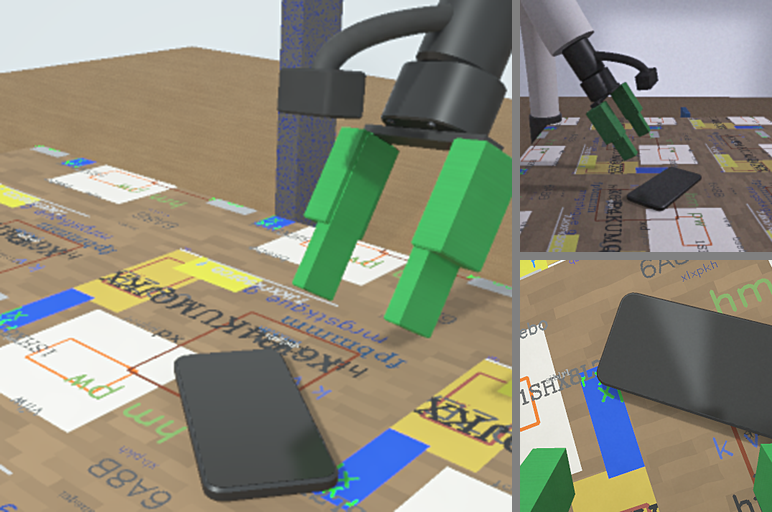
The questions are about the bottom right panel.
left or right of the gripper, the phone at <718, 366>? Right
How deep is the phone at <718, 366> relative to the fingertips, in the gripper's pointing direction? 7 cm
